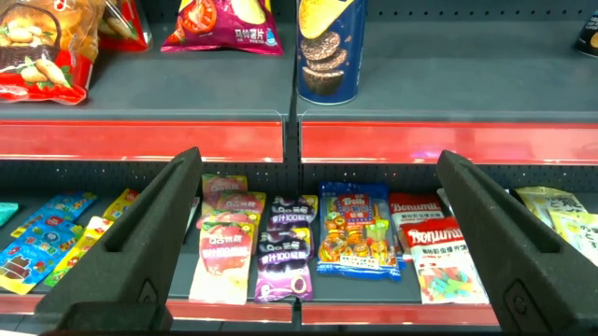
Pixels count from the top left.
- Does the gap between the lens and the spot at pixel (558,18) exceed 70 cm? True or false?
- false
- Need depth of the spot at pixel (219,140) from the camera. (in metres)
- The depth is 0.300 m.
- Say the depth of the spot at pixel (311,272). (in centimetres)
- The spot at pixel (311,272) sits about 60.8 cm away.
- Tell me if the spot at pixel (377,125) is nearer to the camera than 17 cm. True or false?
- false
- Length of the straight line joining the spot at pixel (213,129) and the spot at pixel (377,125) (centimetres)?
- I get 15.9 cm.
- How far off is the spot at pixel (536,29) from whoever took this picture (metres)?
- 0.481 m, roughly.
